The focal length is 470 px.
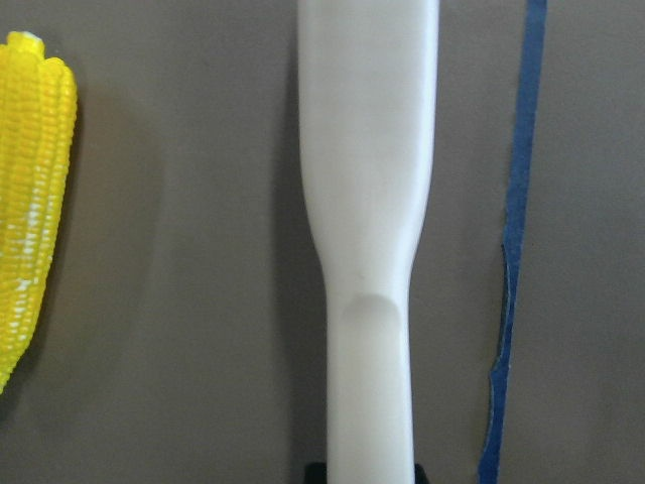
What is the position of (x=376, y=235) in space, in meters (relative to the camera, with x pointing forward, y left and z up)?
(0.166, -0.019, 0.002)

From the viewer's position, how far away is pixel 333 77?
0.551 ft

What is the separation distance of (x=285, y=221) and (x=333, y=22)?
0.107 meters

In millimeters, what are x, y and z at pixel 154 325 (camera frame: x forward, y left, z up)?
(254, 92, -46)

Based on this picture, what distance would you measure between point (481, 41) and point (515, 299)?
130 millimetres

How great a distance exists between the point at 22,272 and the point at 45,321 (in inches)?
1.75

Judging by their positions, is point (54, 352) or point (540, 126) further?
point (54, 352)

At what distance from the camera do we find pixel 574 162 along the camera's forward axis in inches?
9.03

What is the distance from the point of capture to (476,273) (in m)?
0.235

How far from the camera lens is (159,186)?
253 mm

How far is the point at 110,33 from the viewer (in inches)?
10.02

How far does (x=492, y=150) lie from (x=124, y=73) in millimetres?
200

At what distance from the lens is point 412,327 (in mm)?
239

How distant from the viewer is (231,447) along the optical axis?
25.0 centimetres

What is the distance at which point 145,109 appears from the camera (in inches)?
9.96

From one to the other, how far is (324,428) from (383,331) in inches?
4.36

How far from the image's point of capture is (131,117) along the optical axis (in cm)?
25.4

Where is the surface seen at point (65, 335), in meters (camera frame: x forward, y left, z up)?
(0.260, 0.144, -0.053)

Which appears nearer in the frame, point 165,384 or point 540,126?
point 540,126

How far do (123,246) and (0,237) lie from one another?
0.056 meters

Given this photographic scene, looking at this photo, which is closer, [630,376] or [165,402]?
[630,376]
